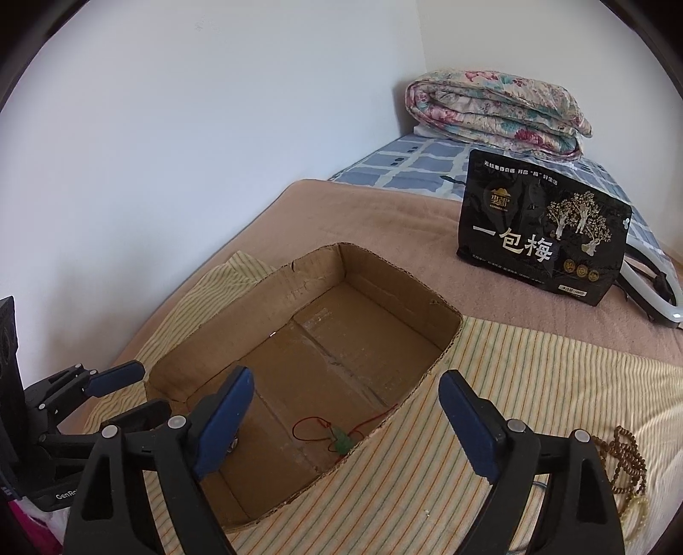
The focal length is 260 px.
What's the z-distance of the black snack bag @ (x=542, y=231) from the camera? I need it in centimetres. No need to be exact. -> 25cm, roughly.
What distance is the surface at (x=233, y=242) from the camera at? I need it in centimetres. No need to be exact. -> Its depth is about 45cm.
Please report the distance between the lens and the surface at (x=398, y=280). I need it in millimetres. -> The camera is 248mm from the surface at (x=398, y=280).
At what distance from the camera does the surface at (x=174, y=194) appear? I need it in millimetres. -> It's roughly 340mm from the lens.
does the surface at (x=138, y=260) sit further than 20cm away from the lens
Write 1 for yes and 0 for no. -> 1
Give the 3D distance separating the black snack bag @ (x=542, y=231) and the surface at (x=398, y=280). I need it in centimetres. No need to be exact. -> I'd say 20cm.
